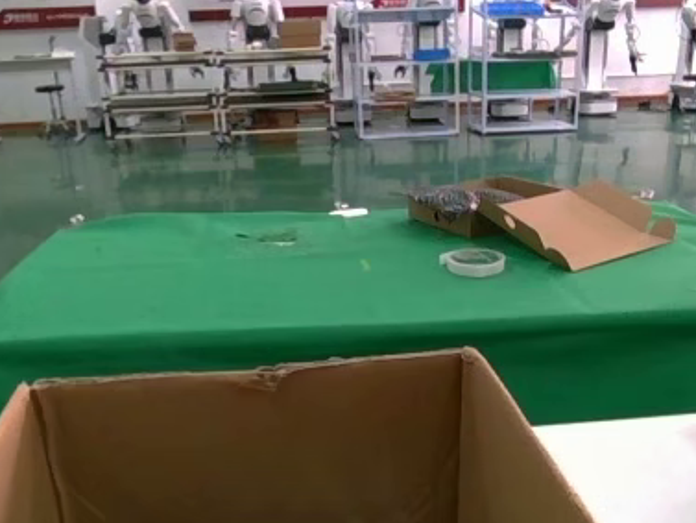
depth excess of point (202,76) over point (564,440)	6231 mm
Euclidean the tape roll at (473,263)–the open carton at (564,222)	183 mm
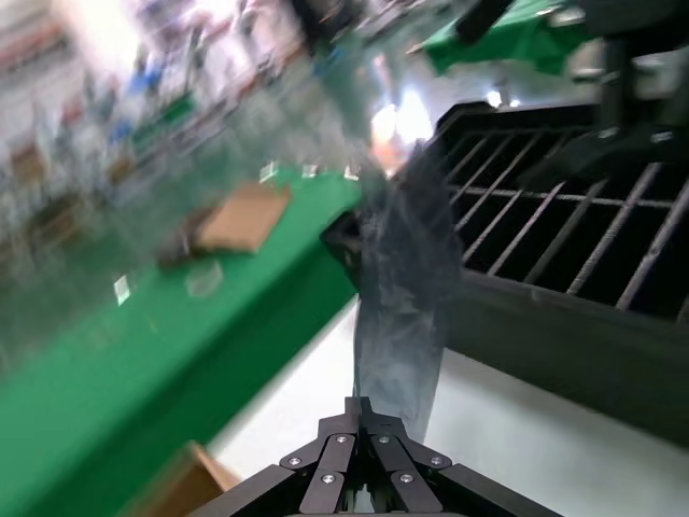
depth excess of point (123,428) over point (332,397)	216 mm
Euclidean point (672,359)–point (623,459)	137 mm
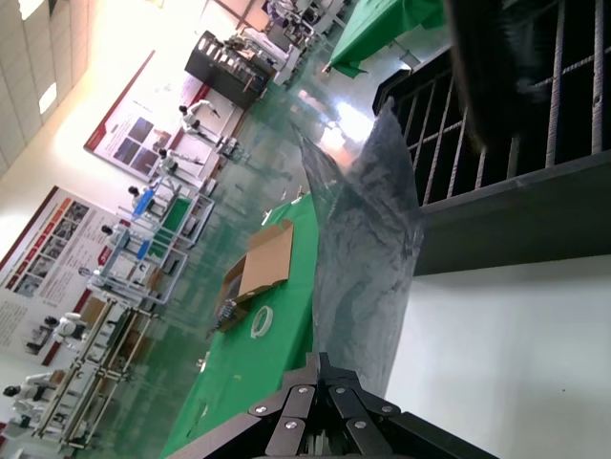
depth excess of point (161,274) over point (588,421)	6251 mm
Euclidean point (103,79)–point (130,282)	3992 mm
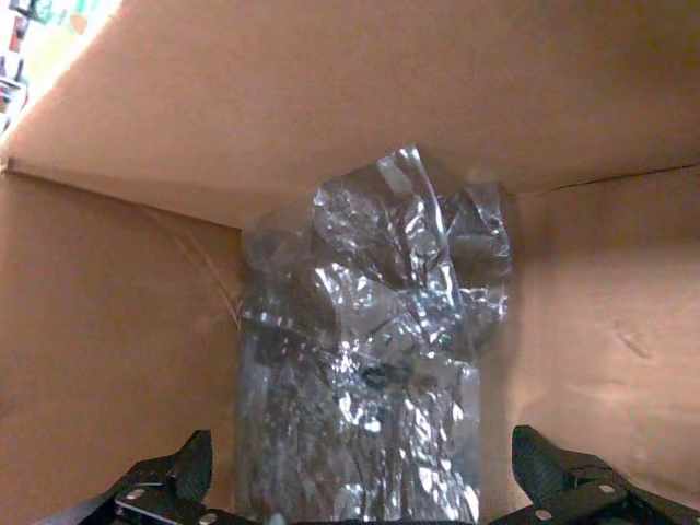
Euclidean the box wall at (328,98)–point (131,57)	53 mm
